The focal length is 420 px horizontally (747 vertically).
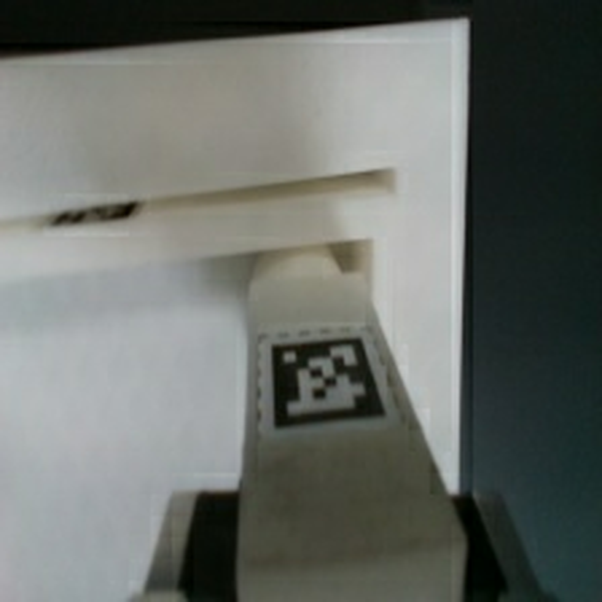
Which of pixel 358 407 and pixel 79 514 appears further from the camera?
pixel 79 514

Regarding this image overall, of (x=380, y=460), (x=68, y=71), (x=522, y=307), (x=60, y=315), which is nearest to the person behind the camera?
(x=380, y=460)

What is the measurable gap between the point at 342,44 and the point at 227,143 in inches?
1.24

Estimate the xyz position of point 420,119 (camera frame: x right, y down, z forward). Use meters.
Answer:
(0.030, -0.026, 0.110)

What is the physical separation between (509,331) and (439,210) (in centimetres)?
6.1

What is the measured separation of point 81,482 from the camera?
0.466 ft

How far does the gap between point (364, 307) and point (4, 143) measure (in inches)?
3.36

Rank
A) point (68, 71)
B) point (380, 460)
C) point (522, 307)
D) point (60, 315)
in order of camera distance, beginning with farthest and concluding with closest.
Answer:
1. point (522, 307)
2. point (60, 315)
3. point (68, 71)
4. point (380, 460)

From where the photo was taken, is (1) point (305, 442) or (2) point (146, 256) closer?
(1) point (305, 442)

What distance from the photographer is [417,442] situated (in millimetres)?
70

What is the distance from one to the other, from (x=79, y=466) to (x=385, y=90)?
11.8 centimetres

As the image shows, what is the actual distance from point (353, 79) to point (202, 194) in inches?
1.64

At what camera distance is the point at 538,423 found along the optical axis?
0.166m

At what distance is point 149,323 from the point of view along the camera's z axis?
0.447 feet

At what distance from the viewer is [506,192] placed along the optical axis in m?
0.148

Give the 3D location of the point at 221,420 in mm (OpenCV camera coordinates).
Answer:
(-29, 24, 145)

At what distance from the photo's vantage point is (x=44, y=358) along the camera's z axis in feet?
0.437

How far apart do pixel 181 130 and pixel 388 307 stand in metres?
0.060

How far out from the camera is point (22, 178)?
3.93 inches

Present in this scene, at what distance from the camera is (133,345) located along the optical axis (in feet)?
0.448

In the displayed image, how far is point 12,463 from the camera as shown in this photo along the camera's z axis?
13.7 cm

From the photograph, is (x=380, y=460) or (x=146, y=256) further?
(x=146, y=256)

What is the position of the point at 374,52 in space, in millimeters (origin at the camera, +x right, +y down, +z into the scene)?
(17, -34, 106)
